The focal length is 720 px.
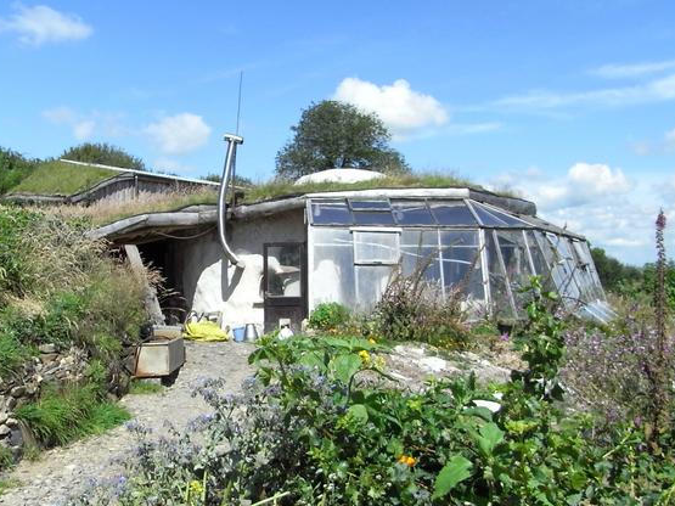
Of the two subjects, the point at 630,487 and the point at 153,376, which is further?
the point at 153,376

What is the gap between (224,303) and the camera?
1585 cm

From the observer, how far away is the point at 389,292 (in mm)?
12864

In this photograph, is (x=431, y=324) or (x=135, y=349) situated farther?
(x=431, y=324)

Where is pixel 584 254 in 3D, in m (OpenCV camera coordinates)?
(6.17, 0.05, 18.17)

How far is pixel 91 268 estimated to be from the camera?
9896mm

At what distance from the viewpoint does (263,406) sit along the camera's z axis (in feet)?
12.0

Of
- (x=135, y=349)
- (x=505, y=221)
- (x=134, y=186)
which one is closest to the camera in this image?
(x=135, y=349)

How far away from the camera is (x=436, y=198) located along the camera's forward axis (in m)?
15.9

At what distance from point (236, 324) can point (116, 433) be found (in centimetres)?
844

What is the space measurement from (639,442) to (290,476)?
5.32 ft

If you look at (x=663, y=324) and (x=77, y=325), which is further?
(x=77, y=325)

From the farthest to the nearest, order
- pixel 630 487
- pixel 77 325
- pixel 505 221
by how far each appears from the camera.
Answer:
pixel 505 221
pixel 77 325
pixel 630 487

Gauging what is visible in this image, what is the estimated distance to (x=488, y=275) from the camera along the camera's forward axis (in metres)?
14.1

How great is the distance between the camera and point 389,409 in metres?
3.28

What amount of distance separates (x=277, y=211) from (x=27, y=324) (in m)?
8.44

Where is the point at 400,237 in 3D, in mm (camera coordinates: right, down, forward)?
(1288, -310, 14760)

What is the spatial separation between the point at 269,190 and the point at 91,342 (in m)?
8.56

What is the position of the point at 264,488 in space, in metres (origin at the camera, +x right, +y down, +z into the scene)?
(-0.35, 1.13, 3.48)

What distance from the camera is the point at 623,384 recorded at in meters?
4.36

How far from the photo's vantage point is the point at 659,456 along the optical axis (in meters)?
3.53

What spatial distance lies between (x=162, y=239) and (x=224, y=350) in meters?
5.75

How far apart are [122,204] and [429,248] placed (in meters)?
7.98
